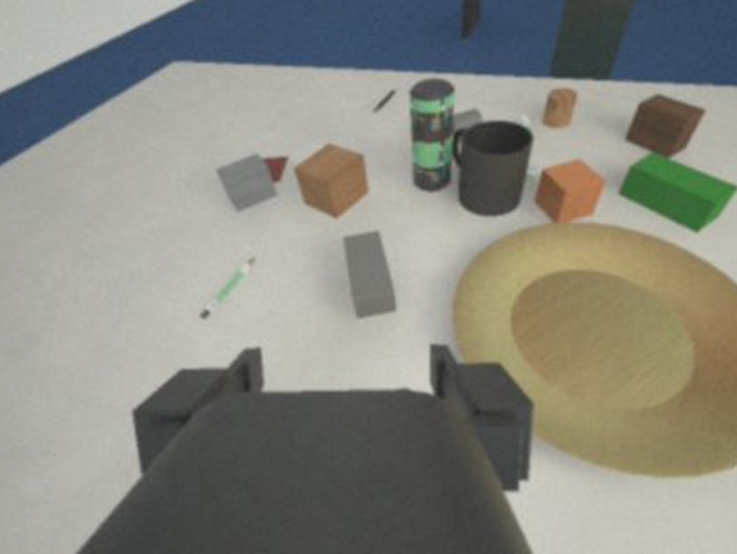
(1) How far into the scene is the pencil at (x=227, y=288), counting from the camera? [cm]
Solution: approx. 46.2 centimeters
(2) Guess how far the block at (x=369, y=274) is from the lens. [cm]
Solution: approx. 41.2 centimeters
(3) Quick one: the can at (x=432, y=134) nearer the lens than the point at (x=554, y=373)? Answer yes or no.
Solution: no
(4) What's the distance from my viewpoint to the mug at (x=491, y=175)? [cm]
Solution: approx. 45.5 centimeters
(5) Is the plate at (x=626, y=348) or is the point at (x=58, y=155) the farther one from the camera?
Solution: the point at (x=58, y=155)
